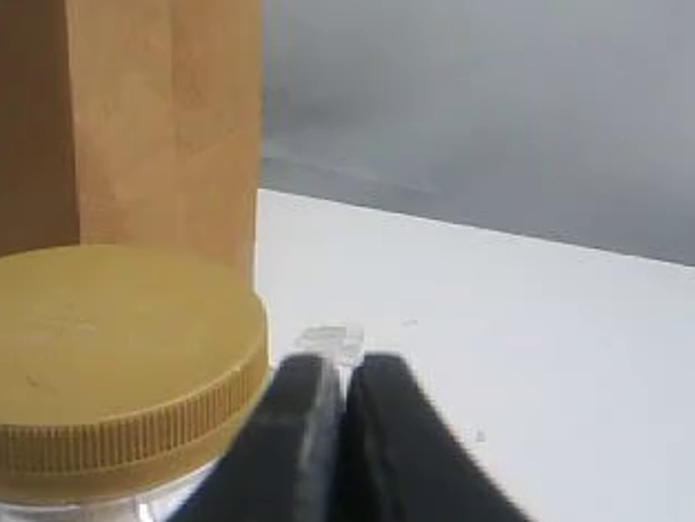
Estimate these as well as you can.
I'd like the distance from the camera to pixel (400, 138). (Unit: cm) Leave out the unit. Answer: 89.8
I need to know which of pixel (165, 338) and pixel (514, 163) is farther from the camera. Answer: pixel (514, 163)
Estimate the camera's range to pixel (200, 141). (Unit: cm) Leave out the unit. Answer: 48.3
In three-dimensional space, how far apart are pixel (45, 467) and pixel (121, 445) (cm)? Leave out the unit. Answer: 1.7
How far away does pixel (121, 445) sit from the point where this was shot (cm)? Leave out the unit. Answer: 24.6
